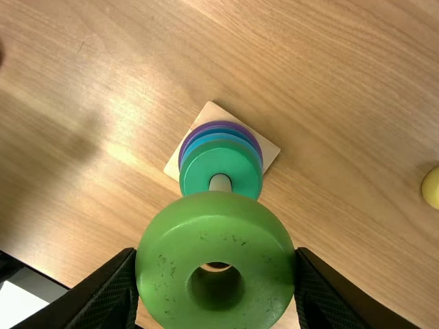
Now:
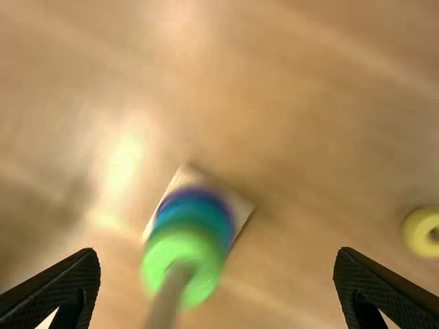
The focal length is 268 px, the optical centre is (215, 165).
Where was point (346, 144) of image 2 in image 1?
[382, 92]
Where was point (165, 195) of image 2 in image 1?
[192, 129]
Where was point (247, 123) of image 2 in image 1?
[283, 59]
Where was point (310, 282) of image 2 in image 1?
[325, 228]
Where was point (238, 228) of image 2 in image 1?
[264, 168]
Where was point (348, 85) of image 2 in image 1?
[397, 26]
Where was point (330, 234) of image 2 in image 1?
[352, 183]
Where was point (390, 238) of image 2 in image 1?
[410, 191]
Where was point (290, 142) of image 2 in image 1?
[326, 84]
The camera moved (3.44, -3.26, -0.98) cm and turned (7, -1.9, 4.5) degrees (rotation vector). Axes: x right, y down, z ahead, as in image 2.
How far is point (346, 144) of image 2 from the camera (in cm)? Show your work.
Same point in image 1: (382, 92)
Lens distortion: small
With the camera's turn undone = (382, 92) rotated by (-7, 1.9, -4.5) degrees = (385, 112)
Shift in x = 385 - 346 = 39 px
Pixels from centre = 385 - 215 = 170 px
Depth = (focal length * move right - pixels from centre * move ahead) / shift = (268 * 3.44 - 170 * (-0.98)) / 39 = (921.92 - (-166.6)) / 39 = 1088.52 / 39 = 27.9 cm
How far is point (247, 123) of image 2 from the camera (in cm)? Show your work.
Same point in image 1: (283, 59)
Lens distortion: small
With the camera's turn undone = (283, 59) rotated by (-7, 1.9, -4.5) degrees = (283, 89)
Shift in x = 283 - 247 = 36 px
Pixels from centre = 283 - 215 = 68 px
Depth = (focal length * move right - pixels from centre * move ahead) / shift = (268 * 3.44 - 68 * (-0.98)) / 36 = (921.92 - (-66.64)) / 36 = 988.56 / 36 = 27.5 cm
